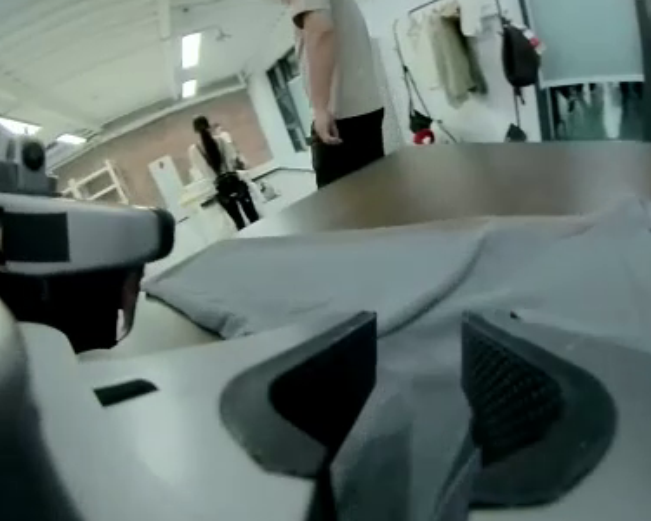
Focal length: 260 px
distance the shirt at (639, 276) and the spot at pixel (476, 51)
About 229.5 cm
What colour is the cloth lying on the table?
grey
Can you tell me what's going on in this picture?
A robot gripper is over a table with grey fabric spread on it, while people stand in the room behind and clothes and bags hang on the wall.
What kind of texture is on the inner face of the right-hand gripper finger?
a dark, bumpy grid texture
Tell me how far into the scene the spot at pixel (394, 139) sits, measured from the camera.
About 270.0 cm
What's the depth of the spot at pixel (420, 393) in this frame?
About 13.4 cm
I'm checking: the spot at pixel (304, 276) further than 60 cm from the camera?
No
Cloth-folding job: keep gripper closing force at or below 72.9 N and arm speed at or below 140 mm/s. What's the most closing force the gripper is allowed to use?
72.9 N
